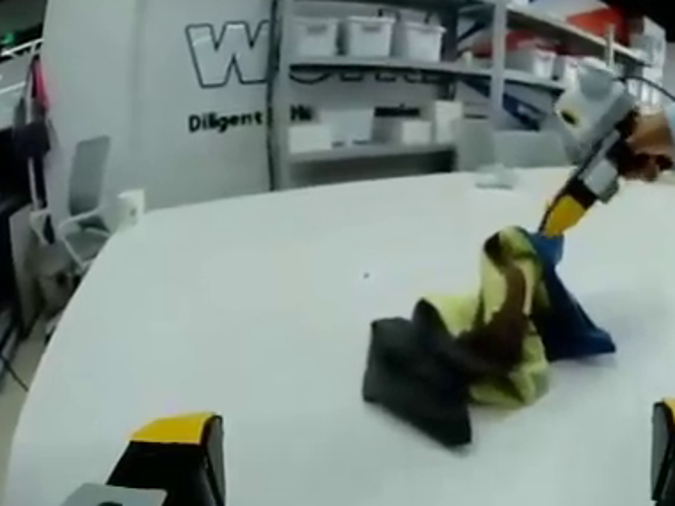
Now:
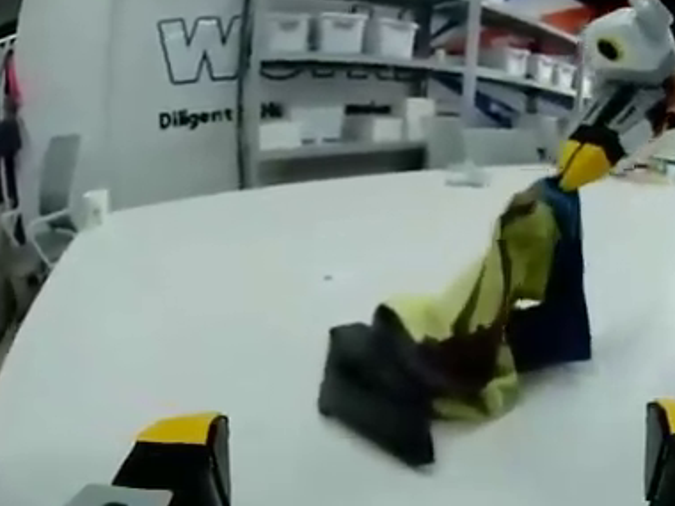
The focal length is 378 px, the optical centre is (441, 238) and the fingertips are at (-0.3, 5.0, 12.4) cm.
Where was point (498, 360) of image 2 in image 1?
[525, 348]
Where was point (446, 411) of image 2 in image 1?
[481, 397]
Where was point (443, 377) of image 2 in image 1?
[483, 363]
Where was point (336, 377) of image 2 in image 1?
[379, 367]
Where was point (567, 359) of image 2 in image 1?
[593, 351]
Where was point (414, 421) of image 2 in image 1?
[452, 407]
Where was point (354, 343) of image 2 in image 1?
[395, 336]
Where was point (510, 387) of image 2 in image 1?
[541, 375]
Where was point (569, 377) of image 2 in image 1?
[596, 367]
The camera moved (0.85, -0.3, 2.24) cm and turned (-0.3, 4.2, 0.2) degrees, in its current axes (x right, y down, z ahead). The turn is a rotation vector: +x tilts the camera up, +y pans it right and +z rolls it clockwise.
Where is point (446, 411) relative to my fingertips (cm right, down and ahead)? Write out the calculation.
Same point in image 1: (481, 397)
Lens distortion: too large to triangulate
Depth ~ 27.9 cm
Right of the camera ~ 0.4 cm
Down from the camera ~ 13.8 cm
From the fingertips = (right, down, depth) - fingertips = (0.4, 13.8, 27.9) - (-0.3, 5.0, 12.4) = (0.7, 8.8, 15.5) cm
Would the fingertips close on that exact spot? no
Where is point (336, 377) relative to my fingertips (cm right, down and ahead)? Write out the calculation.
Same point in image 1: (379, 367)
Lens distortion: too large to triangulate
Depth ~ 29.2 cm
Right of the camera ~ -8.8 cm
Down from the camera ~ 11.6 cm
From the fingertips = (right, down, depth) - fingertips = (-8.8, 11.6, 29.2) - (-0.3, 5.0, 12.4) = (-8.5, 6.6, 16.8) cm
Would the fingertips close on that exact spot? no
